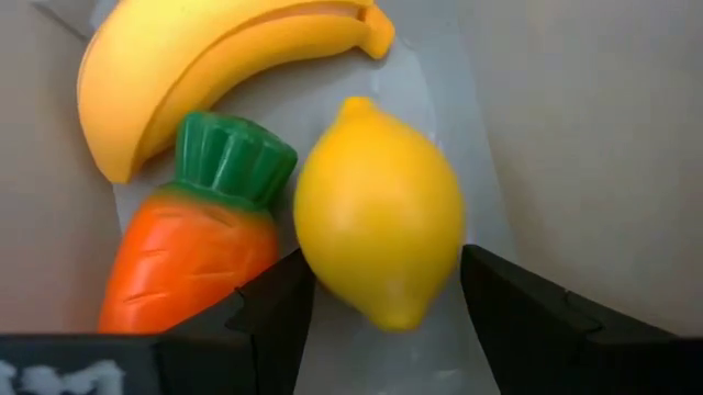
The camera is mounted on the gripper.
Query: Project the centers of the banana and the yellow lemon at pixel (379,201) onto the image's horizontal axis. Which end of the resulting interval, left or right, comes from the banana?
Result: left
Query: If the camera pans steadily, which direction, left or right, makes the carrot drop out of view soonest?
Result: right
Query: Which word wrongly describes where the banana is relative to the yellow lemon, right or left?
Result: right
Query: Picture a shutter sliding down over the image from the top. Which gets covered first: the yellow lemon or the banana?
Result: the banana
Query: If this picture were rotated 90 degrees counterclockwise, which of the carrot or the banana would be further left?
Result: the banana
